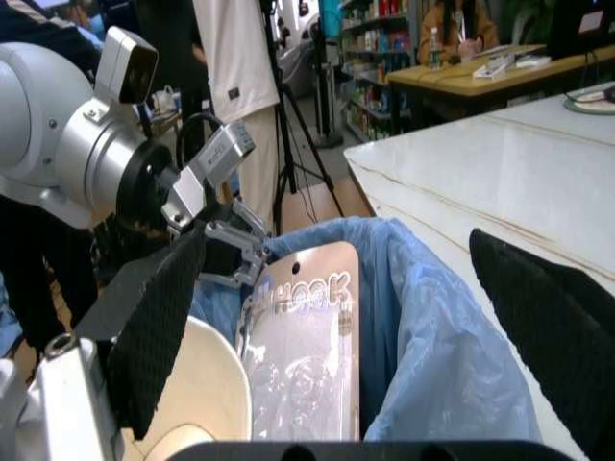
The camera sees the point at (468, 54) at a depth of 188.8 cm.
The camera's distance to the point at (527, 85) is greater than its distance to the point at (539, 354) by 122.1 cm.
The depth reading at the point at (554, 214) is 43.0 cm.
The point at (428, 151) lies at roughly 72.3 cm from the camera.
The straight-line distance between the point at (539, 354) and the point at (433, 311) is 6.5 cm.
